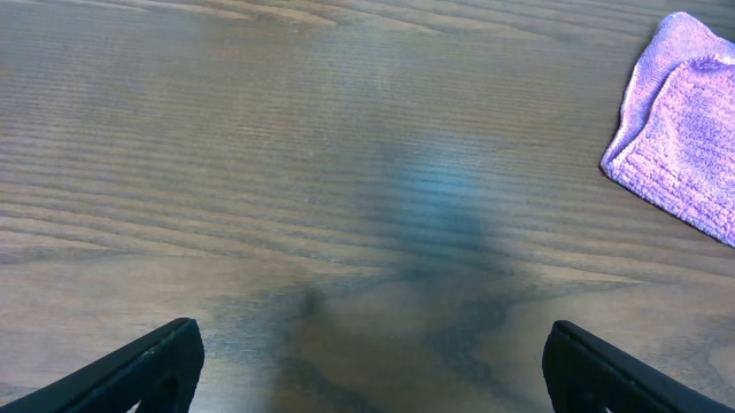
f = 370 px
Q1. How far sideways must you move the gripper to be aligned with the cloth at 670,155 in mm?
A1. right by 183

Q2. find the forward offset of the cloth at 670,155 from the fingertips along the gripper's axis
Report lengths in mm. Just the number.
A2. 145

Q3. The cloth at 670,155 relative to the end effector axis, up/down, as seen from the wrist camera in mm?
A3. up by 2

